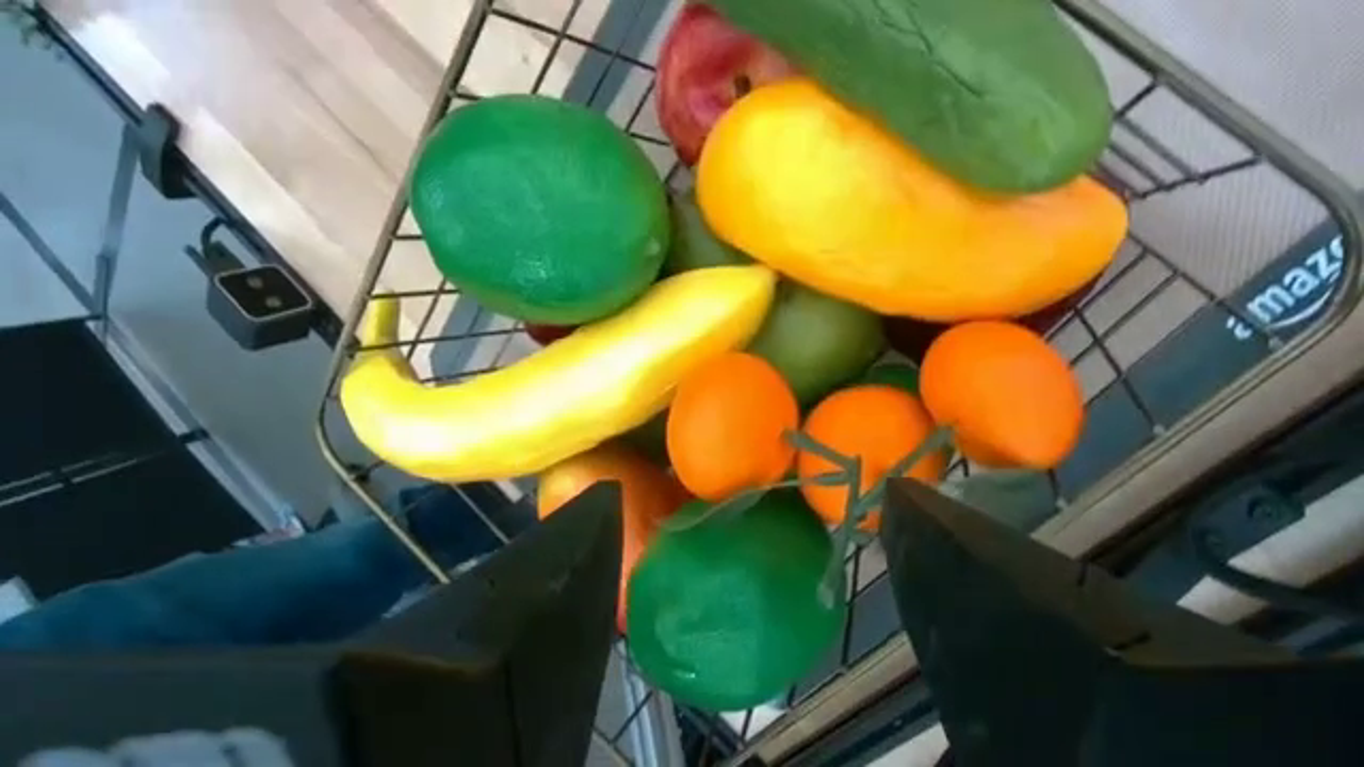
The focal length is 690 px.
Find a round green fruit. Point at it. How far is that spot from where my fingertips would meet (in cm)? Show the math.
Where the fingertips would meet: pixel (751, 505), depth ≈ 10.9 cm
Round green fruit: pixel (538, 188), depth ≈ 19.5 cm
Ahead = object depth − fingertip depth = 19.5 − 10.9 = 8.6 cm
Right of the fingertips ≈ -5.2 cm
Down from the fingertips ≈ -7.5 cm
Distance = √(ahead² + right² + down²) = √(8.6² + (-5.2)² + (-7.5)²) = 12.5 cm
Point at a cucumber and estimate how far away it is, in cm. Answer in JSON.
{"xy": [972, 73], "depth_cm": 13.7}
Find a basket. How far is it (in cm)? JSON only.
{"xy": [1228, 192], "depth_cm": 23.2}
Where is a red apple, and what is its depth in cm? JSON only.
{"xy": [717, 62], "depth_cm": 22.5}
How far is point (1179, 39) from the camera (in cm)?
22.6
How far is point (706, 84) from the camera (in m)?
0.229
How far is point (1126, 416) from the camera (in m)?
0.262
